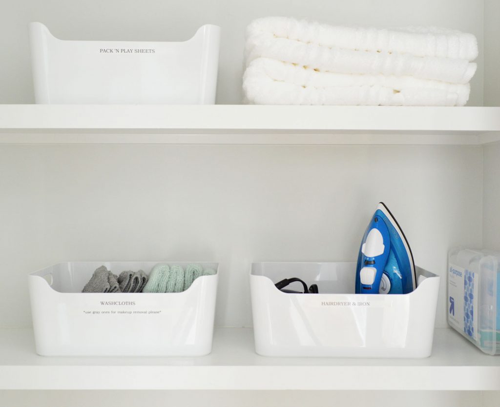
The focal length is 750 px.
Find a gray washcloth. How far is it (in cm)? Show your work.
Location: (102, 282)
Endpoints: (85, 284), (117, 280)
Apparent size = √((117 - 85)² + (284 - 280)²) = 32 px
Real size ≈ 5.9 cm
Distance from the camera = focal length · real size / apparent size = 750 · 5.9 / 32 = 138.3 cm
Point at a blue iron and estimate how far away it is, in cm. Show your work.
Location: (384, 258)
Endpoints: (381, 202), (386, 293)
Apparent size = √((386 - 381)² + (293 - 202)²) = 91 px
Real size ≈ 16.9 cm
Distance from the camera = focal length · real size / apparent size = 750 · 16.9 / 91 = 139.3 cm
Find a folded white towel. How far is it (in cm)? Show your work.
Location: (372, 37)
Endpoints: (248, 27), (476, 47)
Apparent size = √((476 - 248)² + (47 - 27)²) = 229 px
Real size ≈ 39.7 cm
Distance from the camera = focal length · real size / apparent size = 750 · 39.7 / 229 = 130.0 cm
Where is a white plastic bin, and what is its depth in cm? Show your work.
Location: (125, 69)
Endpoints: (32, 69), (217, 69)
Apparent size = 217 - 32 = 185 px
Real size ≈ 32.2 cm
Distance from the camera = focal length · real size / apparent size = 750 · 32.2 / 185 = 130.5 cm
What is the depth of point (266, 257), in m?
1.55
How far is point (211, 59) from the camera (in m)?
1.32
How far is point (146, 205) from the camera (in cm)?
155.4
